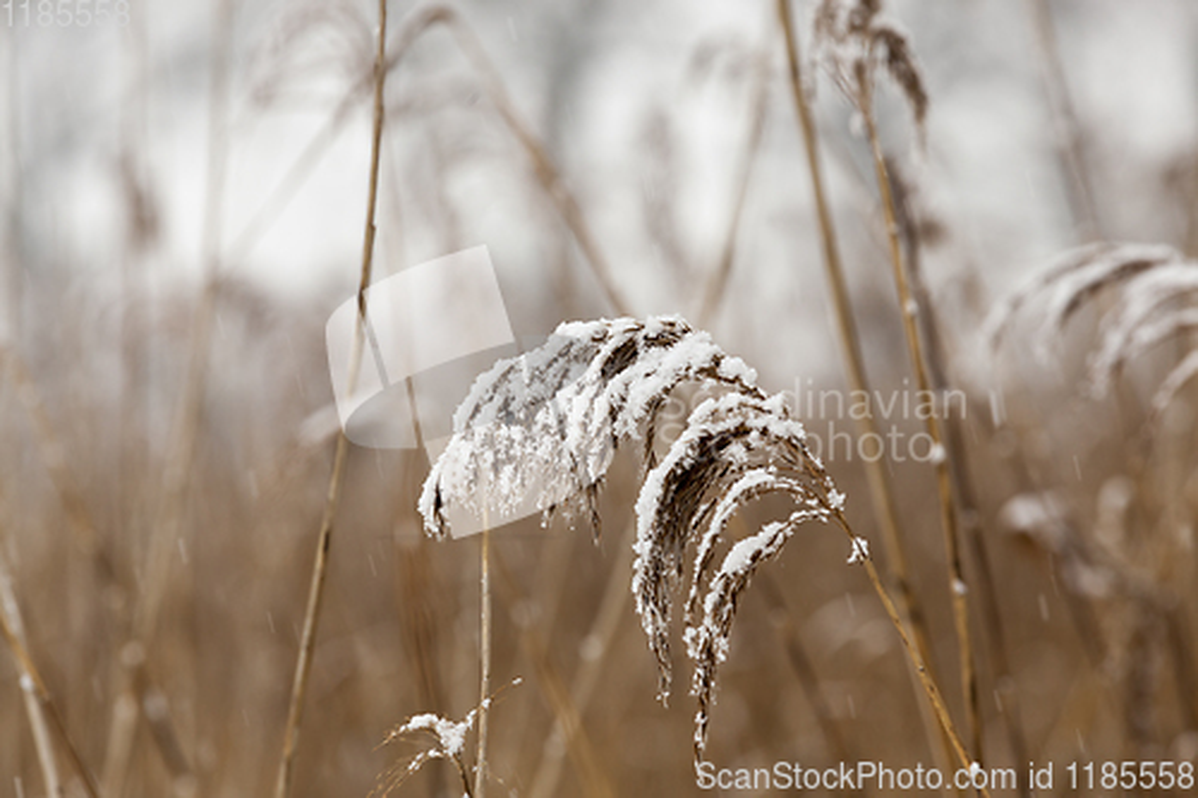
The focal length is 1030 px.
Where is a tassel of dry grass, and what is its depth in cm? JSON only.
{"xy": [679, 494], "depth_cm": 45.1}
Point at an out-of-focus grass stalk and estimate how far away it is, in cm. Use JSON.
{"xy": [739, 192], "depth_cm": 82.6}
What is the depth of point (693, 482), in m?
0.455
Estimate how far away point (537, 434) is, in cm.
45.7
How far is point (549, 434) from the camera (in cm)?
45.6
